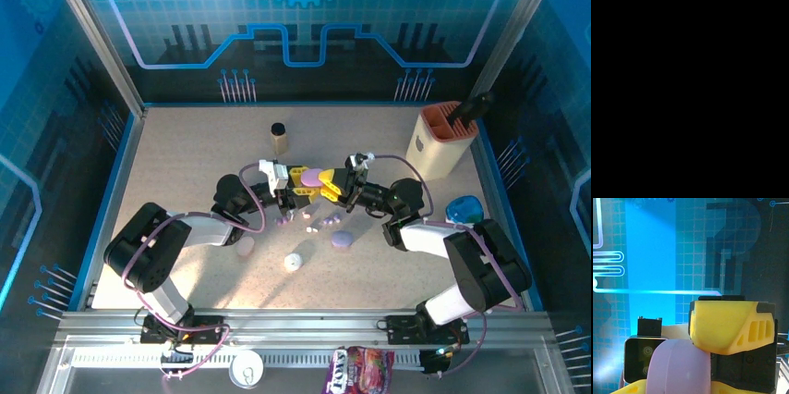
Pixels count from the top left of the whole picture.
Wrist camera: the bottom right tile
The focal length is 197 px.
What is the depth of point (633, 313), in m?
0.798
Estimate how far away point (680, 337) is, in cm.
18.3
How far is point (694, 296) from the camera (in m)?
0.732
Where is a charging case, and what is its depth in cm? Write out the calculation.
Pixel: (677, 388)
Opposite edges: (646, 388), (710, 388)
Apparent size = 710 − 646 = 64 px
Actual size ≈ 2.6 cm
Depth = focal length × actual size ÷ apparent size = 197 × 2.6 ÷ 64 = 8.0 cm
